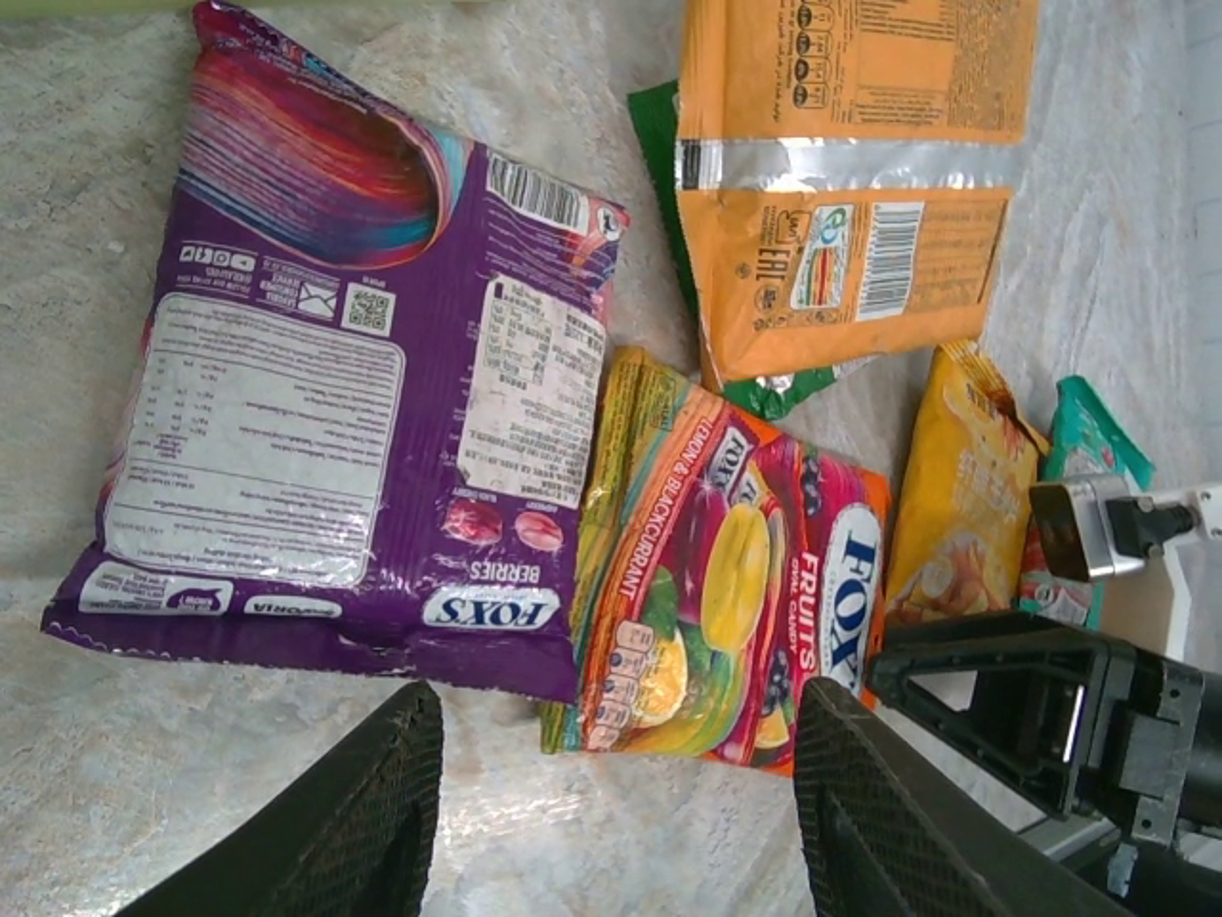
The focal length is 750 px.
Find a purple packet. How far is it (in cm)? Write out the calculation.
Position in the image: (344, 383)
Endpoints: (307, 667), (439, 129)
Size in pixels = √((439 − 307)² + (667 − 129)²) = 554 px
Real size ≈ 14.4 cm
Distance = focal length × real size / size in pixels = 750 × 14.4 / 554 = 19.5 cm
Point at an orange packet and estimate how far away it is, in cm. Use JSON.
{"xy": [860, 172], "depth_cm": 26.5}
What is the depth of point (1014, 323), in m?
0.450
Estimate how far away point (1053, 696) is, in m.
0.269
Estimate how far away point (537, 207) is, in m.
0.224
